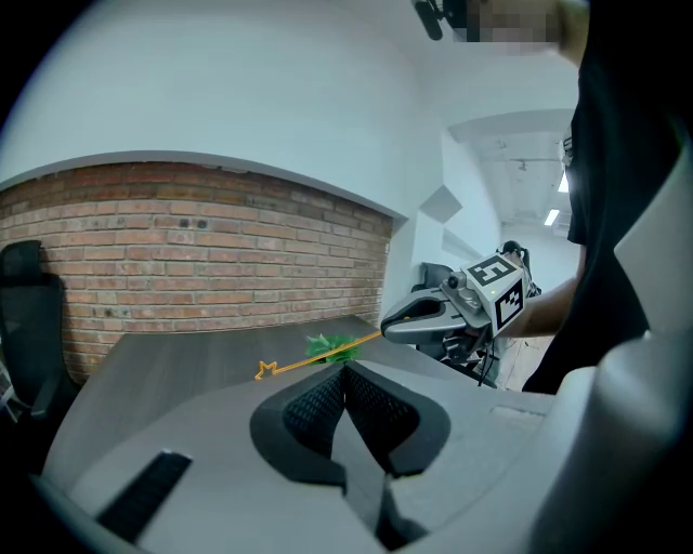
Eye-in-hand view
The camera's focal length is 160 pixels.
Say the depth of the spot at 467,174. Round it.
Somewhere near 59 inches.

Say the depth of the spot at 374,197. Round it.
Somewhere near 31 inches.

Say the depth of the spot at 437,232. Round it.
Somewhere near 44 inches.

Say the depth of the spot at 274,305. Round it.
Somewhere near 28 inches.

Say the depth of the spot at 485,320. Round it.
Somewhere near 6 inches.

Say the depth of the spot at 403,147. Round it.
Somewhere near 34 inches.

